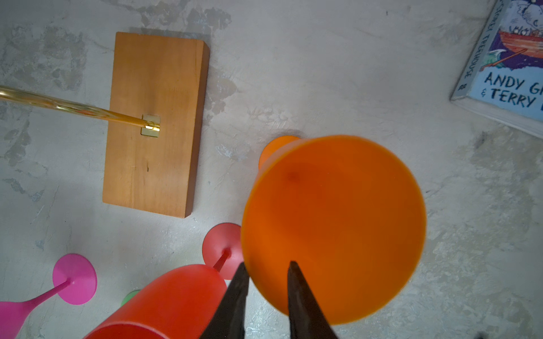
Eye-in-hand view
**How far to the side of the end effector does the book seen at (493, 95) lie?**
Right: 23.8 cm.

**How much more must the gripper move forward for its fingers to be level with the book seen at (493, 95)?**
About 15.3 cm.

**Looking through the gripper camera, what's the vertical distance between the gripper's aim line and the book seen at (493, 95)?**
Up: 6.1 cm.

